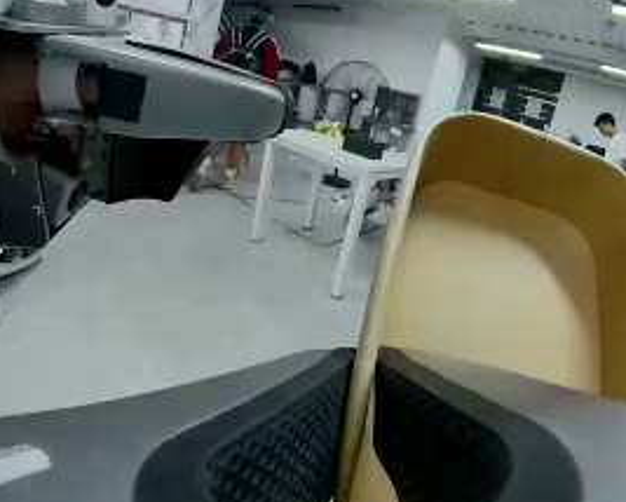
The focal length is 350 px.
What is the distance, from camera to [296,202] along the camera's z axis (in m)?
3.211

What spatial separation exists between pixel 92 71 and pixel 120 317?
1.697 metres

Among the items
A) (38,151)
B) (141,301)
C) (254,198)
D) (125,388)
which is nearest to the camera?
(38,151)

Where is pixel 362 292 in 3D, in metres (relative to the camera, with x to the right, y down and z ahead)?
(0.290, 0.250, 2.133)

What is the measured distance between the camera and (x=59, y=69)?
0.397 feet

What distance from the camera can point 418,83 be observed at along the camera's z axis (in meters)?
5.140

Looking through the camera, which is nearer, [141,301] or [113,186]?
[113,186]

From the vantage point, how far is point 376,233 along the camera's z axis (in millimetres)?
2957

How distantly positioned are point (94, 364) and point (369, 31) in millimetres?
6073

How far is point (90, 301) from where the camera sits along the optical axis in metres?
1.613

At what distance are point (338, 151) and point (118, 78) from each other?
187.8 cm

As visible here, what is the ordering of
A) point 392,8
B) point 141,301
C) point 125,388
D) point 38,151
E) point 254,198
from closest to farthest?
point 38,151, point 125,388, point 141,301, point 254,198, point 392,8

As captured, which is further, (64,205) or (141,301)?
(141,301)

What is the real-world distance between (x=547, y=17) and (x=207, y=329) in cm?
563.5

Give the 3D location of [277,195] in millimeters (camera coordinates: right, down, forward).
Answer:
(-334, -504, 3295)

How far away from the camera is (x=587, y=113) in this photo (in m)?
4.504

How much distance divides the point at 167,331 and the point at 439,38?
18.130ft

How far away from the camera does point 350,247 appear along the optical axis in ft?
6.155

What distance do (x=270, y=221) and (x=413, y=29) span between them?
4.442 meters

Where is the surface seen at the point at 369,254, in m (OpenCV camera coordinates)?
(0.405, 0.032, 2.578)

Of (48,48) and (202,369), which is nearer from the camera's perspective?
(48,48)

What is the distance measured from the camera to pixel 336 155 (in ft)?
6.001

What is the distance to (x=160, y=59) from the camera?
12.5 centimetres
